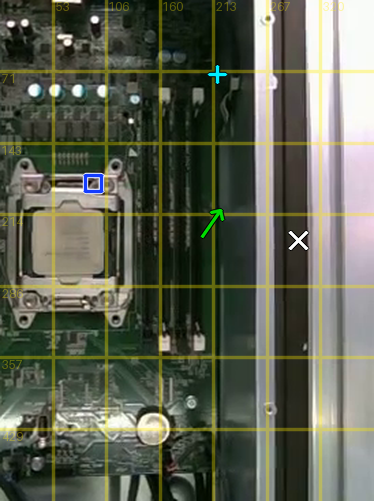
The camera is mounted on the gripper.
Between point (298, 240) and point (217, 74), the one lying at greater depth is point (217, 74).
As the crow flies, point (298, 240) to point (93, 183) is 17 cm.
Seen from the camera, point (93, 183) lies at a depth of 33 cm.
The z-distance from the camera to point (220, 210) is 34 cm.
